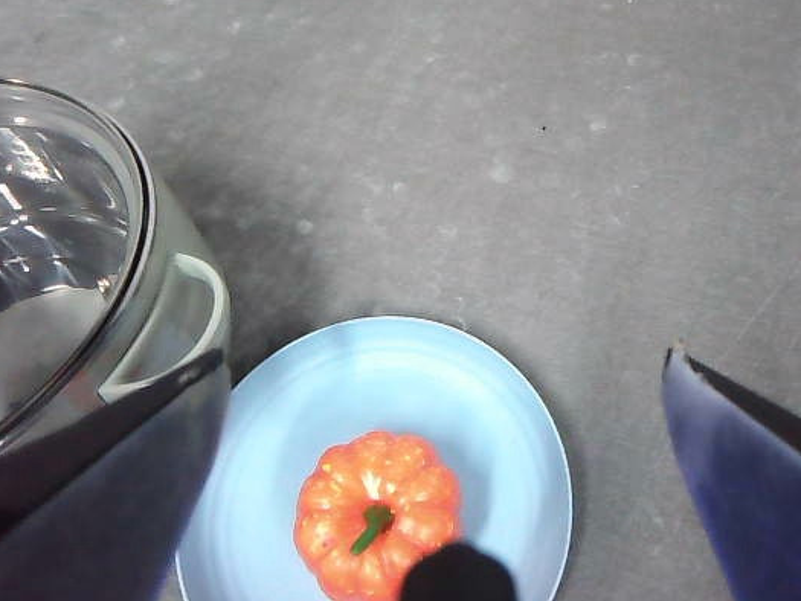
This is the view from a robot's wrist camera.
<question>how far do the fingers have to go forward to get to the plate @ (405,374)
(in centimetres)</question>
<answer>23.2</answer>
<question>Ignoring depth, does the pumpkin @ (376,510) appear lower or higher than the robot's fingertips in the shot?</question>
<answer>lower</answer>
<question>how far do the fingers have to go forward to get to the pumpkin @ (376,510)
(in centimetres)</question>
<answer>12.9</answer>
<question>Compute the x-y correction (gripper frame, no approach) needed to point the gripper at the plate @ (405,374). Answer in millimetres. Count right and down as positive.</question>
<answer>-24, 151</answer>
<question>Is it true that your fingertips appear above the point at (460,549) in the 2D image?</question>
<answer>yes</answer>
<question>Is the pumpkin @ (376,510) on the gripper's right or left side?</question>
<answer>left</answer>
